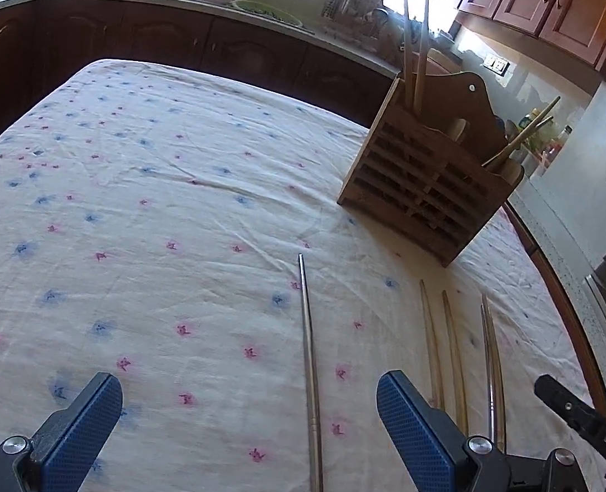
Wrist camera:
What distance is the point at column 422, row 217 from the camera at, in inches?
13.3 in.

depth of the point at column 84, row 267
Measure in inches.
6.8 in.

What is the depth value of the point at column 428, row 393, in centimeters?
21.8 cm.

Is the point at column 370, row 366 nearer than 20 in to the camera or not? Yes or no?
Yes.

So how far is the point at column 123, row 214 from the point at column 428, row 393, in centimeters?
25.0 cm.

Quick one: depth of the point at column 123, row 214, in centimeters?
21.4 cm.

